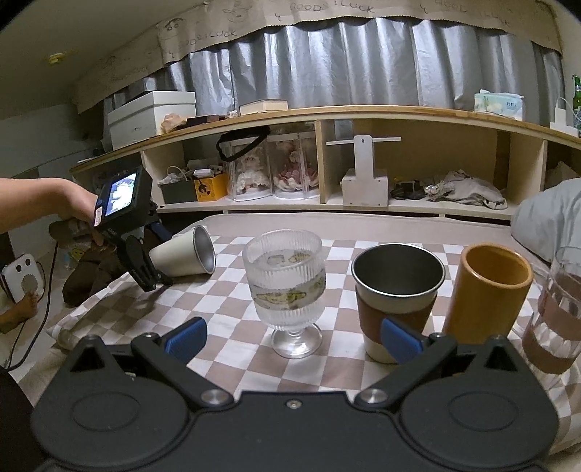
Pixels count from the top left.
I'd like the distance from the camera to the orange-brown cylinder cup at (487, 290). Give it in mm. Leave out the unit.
163
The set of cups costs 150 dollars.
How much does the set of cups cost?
The set of cups costs 150 dollars.
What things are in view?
There are several cups, a checkered cloth, black gripper fingers, a hand holding a device, shelves with boxes, and grey curtains.
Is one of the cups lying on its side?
Yes, it is.
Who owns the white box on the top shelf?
I can't tell who owns it from the photo.
